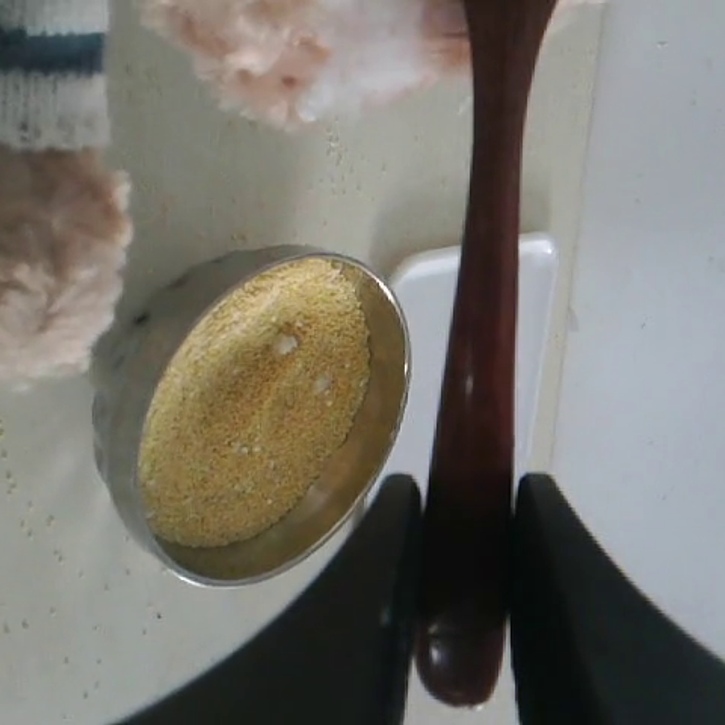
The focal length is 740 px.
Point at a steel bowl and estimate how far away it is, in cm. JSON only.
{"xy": [133, 355], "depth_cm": 25.8}
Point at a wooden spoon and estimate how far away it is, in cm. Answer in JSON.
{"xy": [462, 603], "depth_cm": 10.4}
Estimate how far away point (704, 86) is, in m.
0.520
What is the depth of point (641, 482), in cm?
63.3
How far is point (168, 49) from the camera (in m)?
0.283
